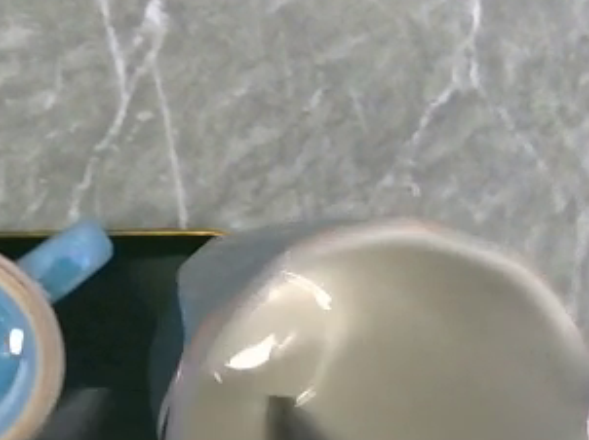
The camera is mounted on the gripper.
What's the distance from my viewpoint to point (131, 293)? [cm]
38.8 cm.
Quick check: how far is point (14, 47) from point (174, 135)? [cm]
9.2 cm or so.
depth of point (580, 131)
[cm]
56.4 cm or so.
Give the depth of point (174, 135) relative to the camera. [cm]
About 41.6 cm from the camera.
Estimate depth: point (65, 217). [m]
Roughly 0.381 m.
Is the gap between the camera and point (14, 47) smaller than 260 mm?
no
